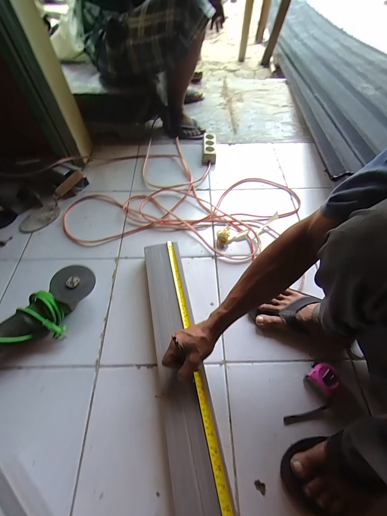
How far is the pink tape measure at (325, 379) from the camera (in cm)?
50.5
